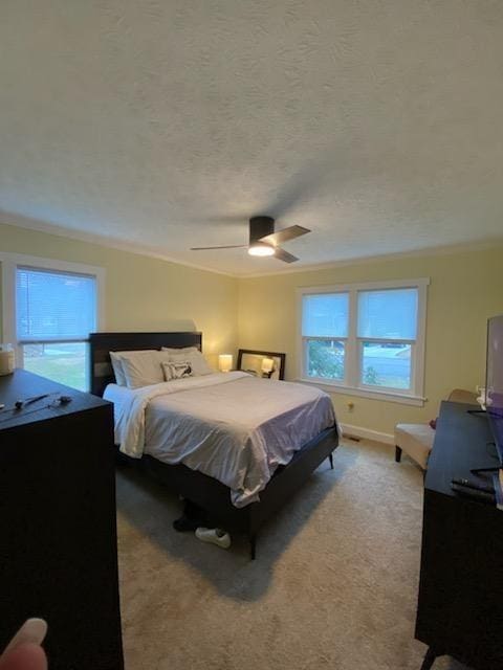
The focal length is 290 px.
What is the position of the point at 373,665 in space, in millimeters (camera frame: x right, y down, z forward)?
(564, 1528, 1340)

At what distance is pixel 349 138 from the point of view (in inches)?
58.5

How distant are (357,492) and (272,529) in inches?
38.0

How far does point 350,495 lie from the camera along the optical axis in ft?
8.74

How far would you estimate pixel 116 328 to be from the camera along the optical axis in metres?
3.53

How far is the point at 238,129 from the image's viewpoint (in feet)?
4.71

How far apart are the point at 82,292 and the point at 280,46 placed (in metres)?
3.04

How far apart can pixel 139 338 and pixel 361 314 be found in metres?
3.01

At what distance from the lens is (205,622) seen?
151cm

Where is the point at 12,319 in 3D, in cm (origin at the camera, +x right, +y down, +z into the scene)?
(-222, -14, 269)

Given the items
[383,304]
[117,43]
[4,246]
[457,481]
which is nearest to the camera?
[117,43]

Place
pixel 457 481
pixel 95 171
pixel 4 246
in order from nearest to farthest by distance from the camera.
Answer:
pixel 457 481, pixel 95 171, pixel 4 246

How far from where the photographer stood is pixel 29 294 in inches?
112

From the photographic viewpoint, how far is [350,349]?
4141mm

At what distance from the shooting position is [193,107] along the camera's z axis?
130cm

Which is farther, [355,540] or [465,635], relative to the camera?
[355,540]

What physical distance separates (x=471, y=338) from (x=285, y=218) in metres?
2.55

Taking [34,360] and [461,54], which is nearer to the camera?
[461,54]

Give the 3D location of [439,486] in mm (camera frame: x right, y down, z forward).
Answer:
(803, 646, 1237)

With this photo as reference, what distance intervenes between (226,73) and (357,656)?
2.62 m

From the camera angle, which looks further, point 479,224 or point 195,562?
point 479,224

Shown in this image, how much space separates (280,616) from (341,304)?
356cm

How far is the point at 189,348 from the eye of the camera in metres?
4.19
